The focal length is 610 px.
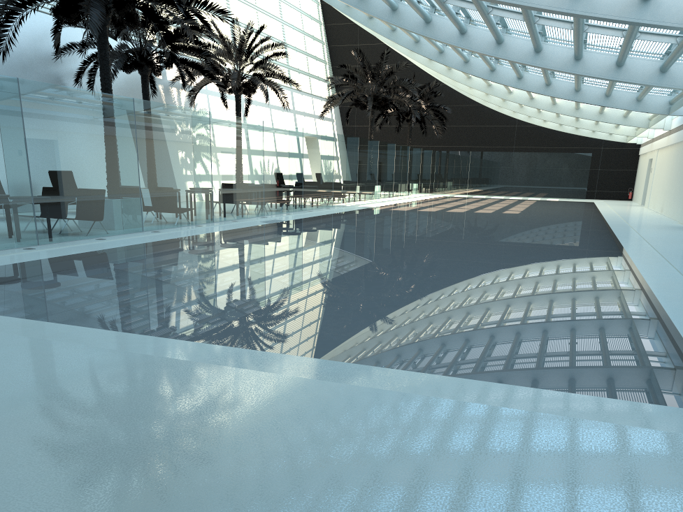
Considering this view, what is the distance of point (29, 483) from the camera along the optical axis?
2602 millimetres

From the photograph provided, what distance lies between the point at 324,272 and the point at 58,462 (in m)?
6.24

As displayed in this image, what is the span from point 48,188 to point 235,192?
6.50 meters

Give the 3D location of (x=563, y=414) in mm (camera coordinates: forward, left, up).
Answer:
(3646, -1368, -966)

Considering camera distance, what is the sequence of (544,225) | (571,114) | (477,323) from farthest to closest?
(571,114) → (544,225) → (477,323)

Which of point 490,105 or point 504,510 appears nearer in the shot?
point 504,510

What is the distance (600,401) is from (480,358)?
110cm

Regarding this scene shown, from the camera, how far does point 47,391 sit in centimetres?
375

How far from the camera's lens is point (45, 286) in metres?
7.39

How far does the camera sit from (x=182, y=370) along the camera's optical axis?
13.9 feet

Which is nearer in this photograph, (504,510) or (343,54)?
(504,510)

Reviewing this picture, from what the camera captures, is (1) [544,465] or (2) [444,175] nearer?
(1) [544,465]

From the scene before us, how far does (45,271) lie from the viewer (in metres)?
8.41

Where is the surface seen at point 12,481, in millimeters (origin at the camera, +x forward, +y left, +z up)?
(2610, 1490, -1008)

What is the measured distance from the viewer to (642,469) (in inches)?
114

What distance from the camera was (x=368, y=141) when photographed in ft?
89.8

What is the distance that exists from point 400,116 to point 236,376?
29.4 meters

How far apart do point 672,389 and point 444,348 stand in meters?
1.73

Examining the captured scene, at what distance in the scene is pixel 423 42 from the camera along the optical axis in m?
22.9

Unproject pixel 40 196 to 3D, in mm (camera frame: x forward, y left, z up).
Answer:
(10725, 5148, 990)

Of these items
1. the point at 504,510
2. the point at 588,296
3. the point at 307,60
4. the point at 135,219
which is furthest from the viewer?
the point at 307,60

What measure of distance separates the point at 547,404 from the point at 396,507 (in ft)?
5.72

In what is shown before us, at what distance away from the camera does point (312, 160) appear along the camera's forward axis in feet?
71.4
